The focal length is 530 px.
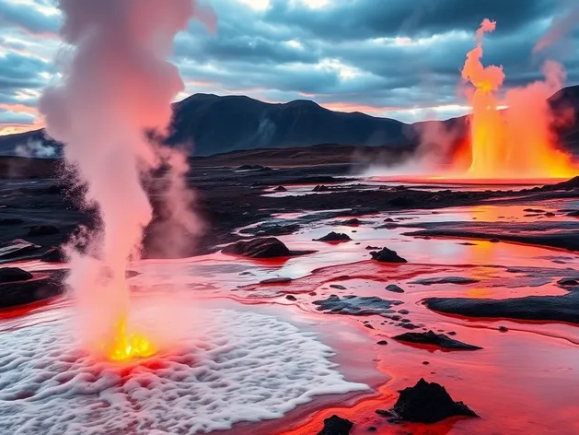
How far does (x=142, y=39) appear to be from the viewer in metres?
7.56

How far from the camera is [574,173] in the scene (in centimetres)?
4271

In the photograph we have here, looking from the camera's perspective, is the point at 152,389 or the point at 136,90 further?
the point at 136,90

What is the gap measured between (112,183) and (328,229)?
43.9 feet

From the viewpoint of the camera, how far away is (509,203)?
24865 mm

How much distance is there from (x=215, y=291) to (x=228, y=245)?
5.98 meters

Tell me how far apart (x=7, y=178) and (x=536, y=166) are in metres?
57.3

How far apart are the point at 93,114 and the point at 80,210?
74.9 feet

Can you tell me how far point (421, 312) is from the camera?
9.06 m

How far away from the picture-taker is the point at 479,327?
27.1 feet

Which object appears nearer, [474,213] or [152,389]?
[152,389]

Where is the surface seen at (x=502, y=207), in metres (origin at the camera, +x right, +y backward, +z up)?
(9.52, -23.29, 0.43)

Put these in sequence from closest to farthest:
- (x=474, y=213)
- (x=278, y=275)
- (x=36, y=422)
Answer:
(x=36, y=422) → (x=278, y=275) → (x=474, y=213)

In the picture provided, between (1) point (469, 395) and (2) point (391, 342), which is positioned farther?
(2) point (391, 342)

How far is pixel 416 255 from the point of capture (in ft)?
46.4

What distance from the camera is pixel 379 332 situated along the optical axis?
26.8 feet

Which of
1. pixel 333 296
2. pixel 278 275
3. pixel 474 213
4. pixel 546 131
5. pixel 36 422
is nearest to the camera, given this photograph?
pixel 36 422

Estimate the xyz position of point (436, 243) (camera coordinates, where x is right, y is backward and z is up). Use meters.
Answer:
(4.48, -15.90, -0.80)

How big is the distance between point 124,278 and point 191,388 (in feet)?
7.99

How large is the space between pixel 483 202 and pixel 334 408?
887 inches

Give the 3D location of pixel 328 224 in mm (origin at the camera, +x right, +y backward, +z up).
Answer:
(1625, -22117, -291)

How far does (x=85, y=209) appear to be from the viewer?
2850cm

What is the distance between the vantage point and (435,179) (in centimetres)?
4578
